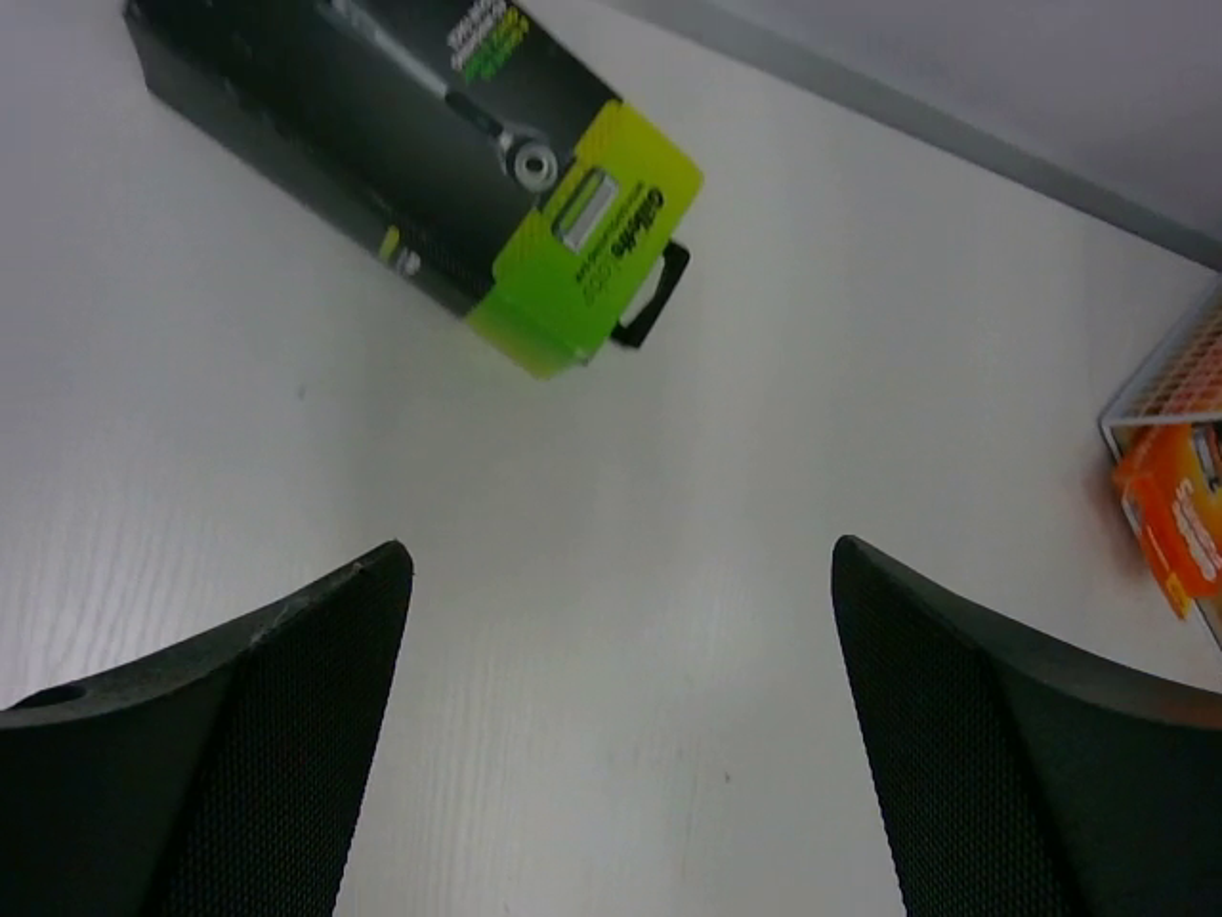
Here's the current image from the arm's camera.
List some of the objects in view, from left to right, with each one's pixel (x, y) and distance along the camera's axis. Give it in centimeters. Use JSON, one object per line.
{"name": "black and green box", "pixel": [457, 142], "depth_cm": 26.1}
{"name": "orange package", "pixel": [1169, 480], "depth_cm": 45.1}

